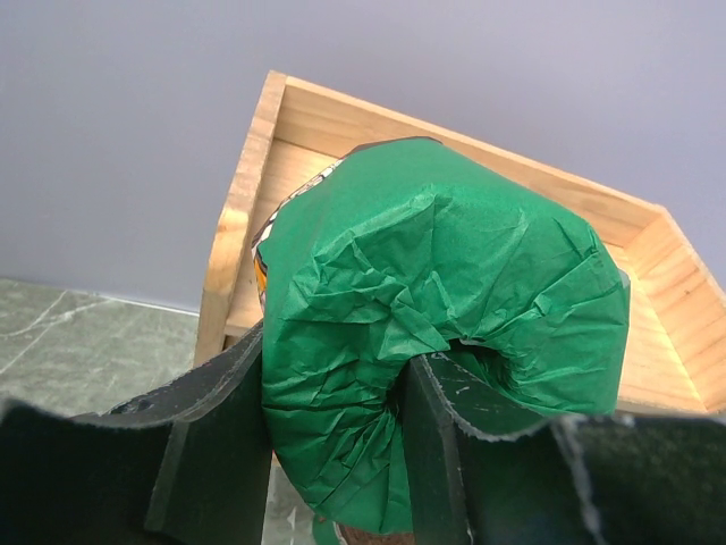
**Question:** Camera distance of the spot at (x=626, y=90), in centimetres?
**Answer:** Estimated at 46.1 centimetres.

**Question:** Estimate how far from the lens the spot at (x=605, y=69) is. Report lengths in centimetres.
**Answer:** The spot at (x=605, y=69) sits about 44.7 centimetres away.

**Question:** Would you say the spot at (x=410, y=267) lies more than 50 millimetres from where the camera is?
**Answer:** yes

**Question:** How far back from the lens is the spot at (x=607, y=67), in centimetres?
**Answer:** Estimated at 44.5 centimetres.

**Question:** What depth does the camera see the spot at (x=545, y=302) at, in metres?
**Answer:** 0.116 metres or so.

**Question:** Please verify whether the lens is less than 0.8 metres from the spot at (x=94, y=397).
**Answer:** yes

